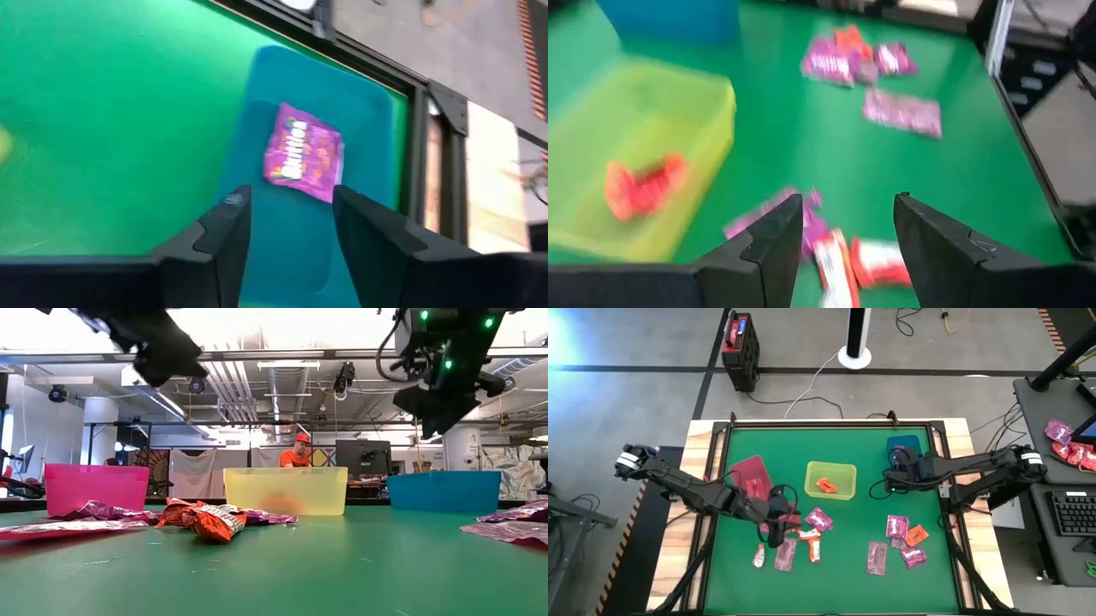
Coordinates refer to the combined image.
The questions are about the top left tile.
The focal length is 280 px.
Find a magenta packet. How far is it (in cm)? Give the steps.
Position in the image: (305, 163)
Opposite edges: (270, 139), (341, 165)
Size in the image = sqrt((341 - 270)^2 + (165 - 139)^2) = 76 px
Actual size: about 7.4 cm
Distance = focal length * actual size / size in the image = 280 * 7.4 / 76 = 27.3 cm
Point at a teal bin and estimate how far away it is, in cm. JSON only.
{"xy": [360, 112], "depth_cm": 27.0}
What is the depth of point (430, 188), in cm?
31.2
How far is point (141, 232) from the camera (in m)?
0.210
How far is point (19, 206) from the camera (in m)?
0.193
